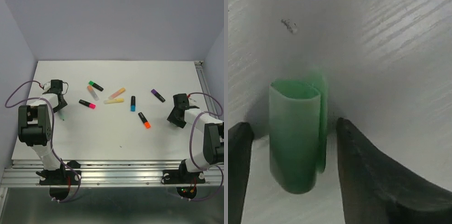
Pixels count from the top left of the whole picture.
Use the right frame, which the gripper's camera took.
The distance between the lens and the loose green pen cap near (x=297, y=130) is 13.0 centimetres.
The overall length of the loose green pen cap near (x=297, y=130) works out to 4.4 centimetres.
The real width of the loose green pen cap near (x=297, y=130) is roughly 2.3 centimetres.
